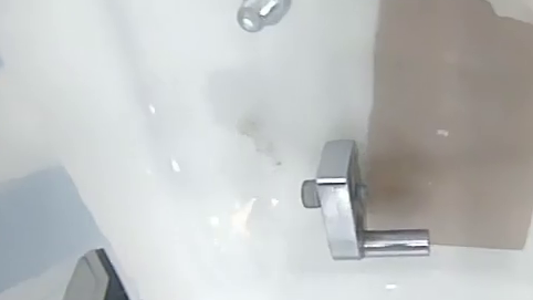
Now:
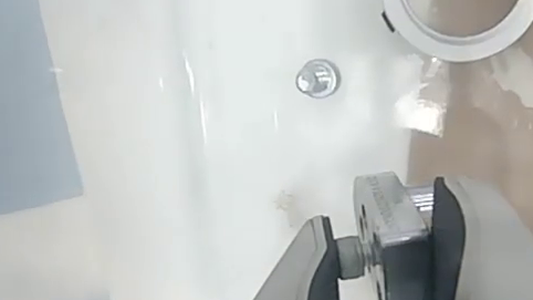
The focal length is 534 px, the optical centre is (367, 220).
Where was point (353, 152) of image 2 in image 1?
[313, 76]
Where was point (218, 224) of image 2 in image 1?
[182, 155]
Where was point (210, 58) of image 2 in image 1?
out of view
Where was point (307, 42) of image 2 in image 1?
out of view
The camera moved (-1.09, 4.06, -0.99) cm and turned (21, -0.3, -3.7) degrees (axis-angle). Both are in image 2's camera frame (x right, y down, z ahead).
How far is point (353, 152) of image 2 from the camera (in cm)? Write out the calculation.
In image 1: (313, 76)
Lens distortion: small
With the camera's turn undone = (313, 76) rotated by (-21, 0.3, 3.7) degrees = (320, 272)
Disparity in y = 272 − 152 = 120 px
Pixels from centre = 272 − 220 = 52 px
Depth = (focal length × move down − pixels from centre × move ahead) ÷ disparity = (534 × 4.06 − 52 × (-0.99)) ÷ 120 = (2168.04 − (-51.48)) ÷ 120 = 2219.52 ÷ 120 = 18.5 cm
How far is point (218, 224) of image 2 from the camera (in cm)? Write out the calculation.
In image 1: (182, 155)
Lens distortion: small
With the camera's turn undone = (182, 155) rotated by (-21, 0.3, 3.7) degrees = (180, 341)
Disparity in y = 341 − 224 = 117 px
Pixels from centre = 341 − 220 = 121 px
Depth = (focal length × move down − pixels from centre × move ahead) ÷ disparity = (534 × 4.06 − 121 × (-0.99)) ÷ 117 = (2168.04 − (-119.79)) ÷ 117 = 2287.83 ÷ 117 = 19.6 cm
